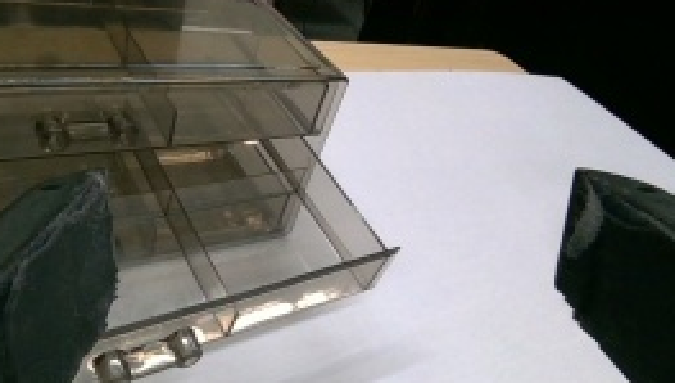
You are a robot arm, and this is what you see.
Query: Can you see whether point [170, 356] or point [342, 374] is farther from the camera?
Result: Point [342, 374]
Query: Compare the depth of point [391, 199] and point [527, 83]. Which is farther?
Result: Point [527, 83]
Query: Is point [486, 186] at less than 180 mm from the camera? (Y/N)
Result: N
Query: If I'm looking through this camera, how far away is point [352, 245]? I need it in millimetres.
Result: ~257 mm
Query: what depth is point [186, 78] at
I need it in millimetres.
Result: ~216 mm
